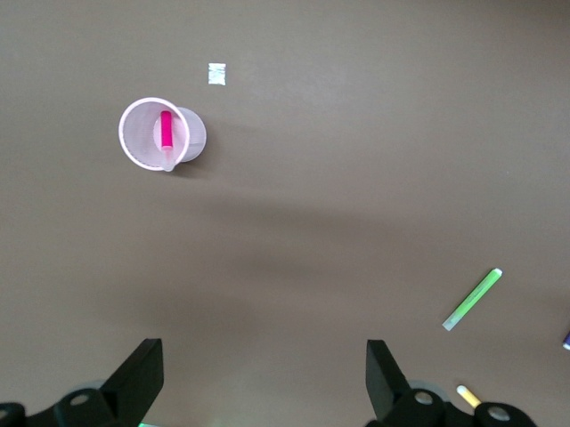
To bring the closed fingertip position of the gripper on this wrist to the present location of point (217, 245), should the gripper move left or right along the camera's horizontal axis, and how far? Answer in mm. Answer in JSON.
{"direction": "left", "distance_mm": 104}

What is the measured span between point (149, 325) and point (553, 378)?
0.72 m

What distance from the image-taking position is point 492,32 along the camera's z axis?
1.592 feet

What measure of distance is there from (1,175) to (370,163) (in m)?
0.58

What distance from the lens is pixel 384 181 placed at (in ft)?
1.76

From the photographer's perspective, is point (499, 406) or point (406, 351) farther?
point (406, 351)

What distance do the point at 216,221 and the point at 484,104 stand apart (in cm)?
44.4

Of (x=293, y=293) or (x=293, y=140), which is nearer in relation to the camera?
(x=293, y=140)

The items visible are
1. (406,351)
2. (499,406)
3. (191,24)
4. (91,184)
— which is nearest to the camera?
(499,406)

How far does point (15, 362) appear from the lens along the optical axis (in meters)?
0.62

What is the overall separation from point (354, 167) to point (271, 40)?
0.729 feet

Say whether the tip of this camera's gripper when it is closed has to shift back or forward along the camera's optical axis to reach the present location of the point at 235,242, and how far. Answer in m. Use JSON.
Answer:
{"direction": "forward", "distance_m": 0.400}

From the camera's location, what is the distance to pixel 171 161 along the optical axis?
16.95 inches

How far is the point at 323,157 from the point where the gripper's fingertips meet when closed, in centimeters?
40.3

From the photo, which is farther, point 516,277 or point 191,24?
point 516,277

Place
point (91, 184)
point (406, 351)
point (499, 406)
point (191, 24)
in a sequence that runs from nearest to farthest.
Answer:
point (499, 406) → point (191, 24) → point (91, 184) → point (406, 351)

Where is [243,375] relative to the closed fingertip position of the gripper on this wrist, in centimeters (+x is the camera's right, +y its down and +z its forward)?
(-7.0, 22.5, 45.7)

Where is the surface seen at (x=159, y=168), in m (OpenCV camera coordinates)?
(-0.164, -0.063, 0.442)

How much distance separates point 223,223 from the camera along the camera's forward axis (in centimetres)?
55.8

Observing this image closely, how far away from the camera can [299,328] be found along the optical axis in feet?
1.96

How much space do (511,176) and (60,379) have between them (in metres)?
0.85

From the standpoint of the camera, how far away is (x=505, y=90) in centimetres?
50.3

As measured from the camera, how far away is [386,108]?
1.679 feet

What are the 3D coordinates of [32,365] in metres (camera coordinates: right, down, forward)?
(-0.466, 0.270, 0.625)

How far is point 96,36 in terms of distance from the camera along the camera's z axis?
1.629 feet

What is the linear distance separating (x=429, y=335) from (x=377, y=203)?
257 mm

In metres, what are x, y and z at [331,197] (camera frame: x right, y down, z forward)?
(0.069, -0.032, 0.544)
